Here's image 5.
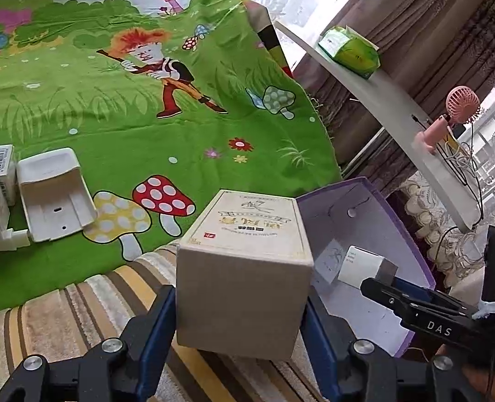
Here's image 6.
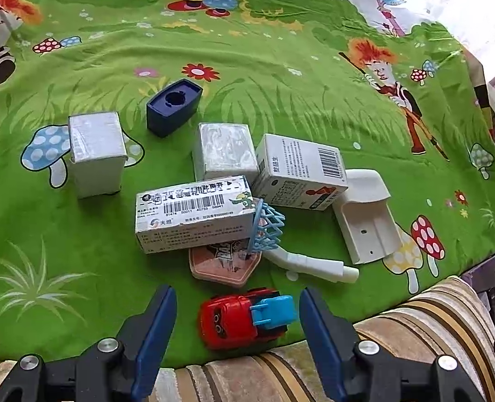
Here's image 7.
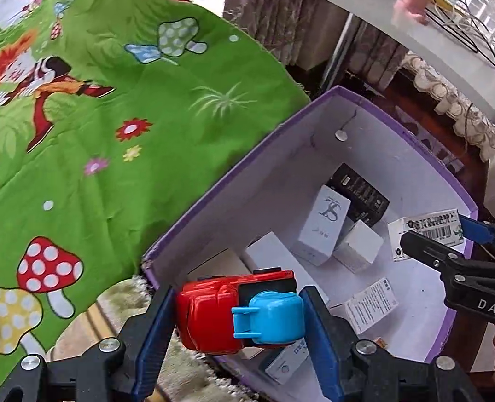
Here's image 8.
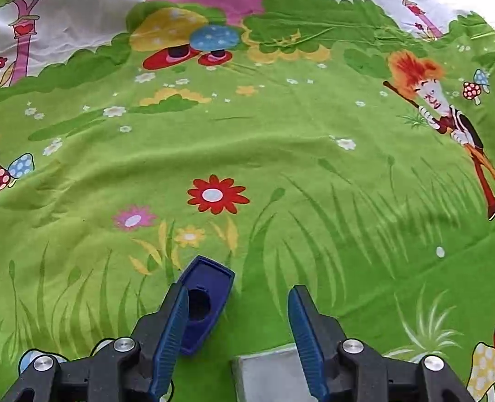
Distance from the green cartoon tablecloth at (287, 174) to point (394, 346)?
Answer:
approx 14.9 centimeters
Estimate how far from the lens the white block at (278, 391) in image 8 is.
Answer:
Somewhere near 10.9 centimeters.
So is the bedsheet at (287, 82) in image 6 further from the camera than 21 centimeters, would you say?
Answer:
Yes.
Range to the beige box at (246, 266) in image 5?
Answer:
Roughly 9.7 centimeters from the viewpoint.
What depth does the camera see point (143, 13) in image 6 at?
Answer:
Somewhere near 31.8 centimeters.
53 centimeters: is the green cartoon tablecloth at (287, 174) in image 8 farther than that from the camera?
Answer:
No.
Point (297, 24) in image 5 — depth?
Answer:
Maybe 75.8 centimeters.
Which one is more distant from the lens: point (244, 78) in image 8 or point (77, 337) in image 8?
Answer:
Point (244, 78) in image 8, by depth.
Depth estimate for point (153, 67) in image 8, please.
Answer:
The depth is 25.9 centimeters.
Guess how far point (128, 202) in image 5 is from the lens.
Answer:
That's 25.5 centimeters.
